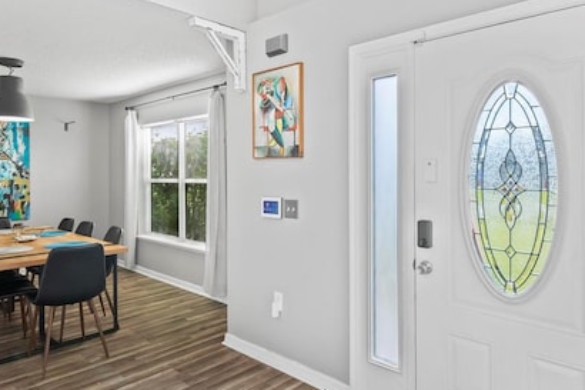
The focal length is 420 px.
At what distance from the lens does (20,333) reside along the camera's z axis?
3903 mm

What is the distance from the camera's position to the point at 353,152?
251 cm

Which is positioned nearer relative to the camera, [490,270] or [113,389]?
[490,270]

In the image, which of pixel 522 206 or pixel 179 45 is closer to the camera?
pixel 522 206

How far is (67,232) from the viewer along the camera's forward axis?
16.1 feet

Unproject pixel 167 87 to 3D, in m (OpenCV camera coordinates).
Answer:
(-1.65, -1.43, 5.52)

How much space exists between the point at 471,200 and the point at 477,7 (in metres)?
0.95

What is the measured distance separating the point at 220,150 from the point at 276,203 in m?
1.82

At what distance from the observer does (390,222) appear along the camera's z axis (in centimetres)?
242

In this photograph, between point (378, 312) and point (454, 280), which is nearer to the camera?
point (454, 280)

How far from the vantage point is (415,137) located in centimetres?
223

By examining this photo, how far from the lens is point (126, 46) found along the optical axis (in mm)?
3672

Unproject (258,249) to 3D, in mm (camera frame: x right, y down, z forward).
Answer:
(-251, 400, 3214)

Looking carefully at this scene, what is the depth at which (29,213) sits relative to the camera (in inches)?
240

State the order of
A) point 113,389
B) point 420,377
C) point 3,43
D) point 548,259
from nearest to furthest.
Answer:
point 548,259 < point 420,377 < point 113,389 < point 3,43

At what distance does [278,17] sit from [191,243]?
11.0ft

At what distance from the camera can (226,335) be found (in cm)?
366

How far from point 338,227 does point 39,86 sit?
4.77 meters

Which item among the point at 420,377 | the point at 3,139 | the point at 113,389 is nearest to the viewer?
the point at 420,377

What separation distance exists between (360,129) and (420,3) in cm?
76

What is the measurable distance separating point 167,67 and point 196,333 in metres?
2.71

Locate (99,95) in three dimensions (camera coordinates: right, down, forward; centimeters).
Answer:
(-278, -145, 601)

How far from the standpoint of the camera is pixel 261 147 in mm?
3102
